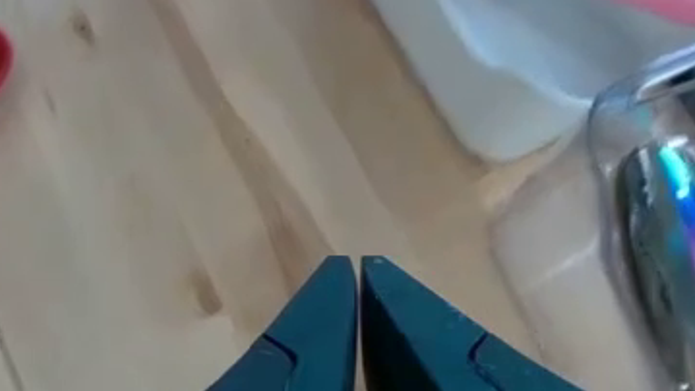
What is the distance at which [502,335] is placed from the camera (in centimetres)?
29.2

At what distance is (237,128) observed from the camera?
0.983 feet

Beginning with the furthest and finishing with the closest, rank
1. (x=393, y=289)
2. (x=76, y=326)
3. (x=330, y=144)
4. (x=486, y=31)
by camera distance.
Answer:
(x=486, y=31), (x=330, y=144), (x=76, y=326), (x=393, y=289)

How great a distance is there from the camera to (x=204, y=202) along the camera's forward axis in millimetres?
284

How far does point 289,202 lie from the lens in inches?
11.51

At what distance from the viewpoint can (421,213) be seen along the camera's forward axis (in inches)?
11.97

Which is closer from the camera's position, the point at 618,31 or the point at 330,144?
the point at 330,144

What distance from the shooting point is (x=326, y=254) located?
0.943 ft

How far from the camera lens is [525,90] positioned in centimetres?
25.2

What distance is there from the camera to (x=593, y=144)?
1.107 feet

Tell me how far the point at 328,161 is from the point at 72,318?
0.133 m

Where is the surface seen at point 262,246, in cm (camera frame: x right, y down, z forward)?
(-3.8, 2.3, 28.2)

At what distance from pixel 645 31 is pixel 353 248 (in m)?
0.177

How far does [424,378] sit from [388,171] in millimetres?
242

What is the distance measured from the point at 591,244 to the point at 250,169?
170 millimetres

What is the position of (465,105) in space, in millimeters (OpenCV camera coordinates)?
(54, -42, 296)

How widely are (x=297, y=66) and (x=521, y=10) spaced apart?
13.1 cm

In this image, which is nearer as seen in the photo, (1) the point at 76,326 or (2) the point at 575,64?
(1) the point at 76,326

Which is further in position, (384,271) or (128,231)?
(128,231)

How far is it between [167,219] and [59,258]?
0.158 feet

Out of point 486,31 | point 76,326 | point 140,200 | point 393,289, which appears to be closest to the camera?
point 393,289

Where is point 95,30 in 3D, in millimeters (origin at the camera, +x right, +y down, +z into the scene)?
(-124, -82, 302)

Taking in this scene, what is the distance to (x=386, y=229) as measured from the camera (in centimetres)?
29.8
